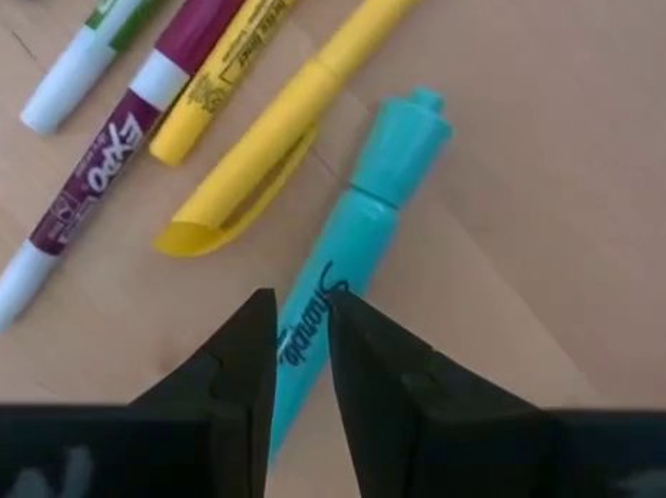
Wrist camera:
Query: Is it wrong to say the green marker near column 106, row 23 isn't to the left of the yellow marker near column 214, row 216?
Result: yes
Query: If the yellow marker near column 214, row 216 were turned to face away from the green marker near column 106, row 23, which way would it face in the image, left or right?
Result: right
